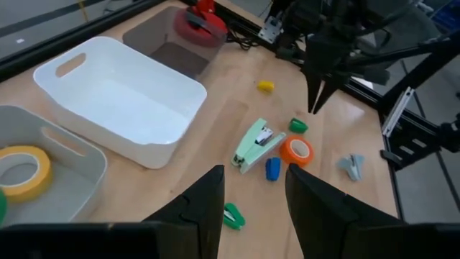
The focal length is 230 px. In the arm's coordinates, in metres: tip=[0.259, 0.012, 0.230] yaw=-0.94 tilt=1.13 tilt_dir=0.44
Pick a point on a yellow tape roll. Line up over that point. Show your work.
Yellow tape roll: pixel (18, 155)
Where the gripper would land: below the picture
Offset right in the picture ≈ -0.196 m
Offset up in the picture ≈ 0.101 m
Picture right, in the arm's axes = (cos(yaw), sin(yaw)) = (cos(-0.94), sin(-0.94)) = (0.590, -0.808)
Picture up, in the arm's axes = (-sin(yaw), cos(yaw)) = (0.808, 0.590)
Move = offset right × picture right + offset up × picture up = -0.196 × (0.590, -0.808) + 0.101 × (0.808, 0.590) = (-0.034, 0.218) m
New position = tip + move = (0.259, 0.012) + (-0.034, 0.218) = (0.225, 0.230) m
Distance to move = √((-0.034)² + 0.218²) = 0.221 m
Lined up already (within 0.02 m)? 0.221 ≥ 0.02, so no
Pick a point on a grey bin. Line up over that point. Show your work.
Grey bin: pixel (66, 203)
Where the gripper would land: below the picture
Offset right in the picture ≈ -0.131 m
Offset up in the picture ≈ 0.063 m
Picture right, in the arm's axes = (cos(yaw), sin(yaw)) = (cos(-0.94), sin(-0.94)) = (0.590, -0.808)
Picture up, in the arm's axes = (-sin(yaw), cos(yaw)) = (0.808, 0.590)
Move = offset right × picture right + offset up × picture up = -0.131 × (0.590, -0.808) + 0.063 × (0.808, 0.590) = (-0.026, 0.143) m
New position = tip + move = (0.259, 0.012) + (-0.026, 0.143) = (0.233, 0.155) m
Distance to move = √((-0.026)² + 0.143²) = 0.145 m
Lined up already (within 0.02 m)? 0.145 ≥ 0.02, so no
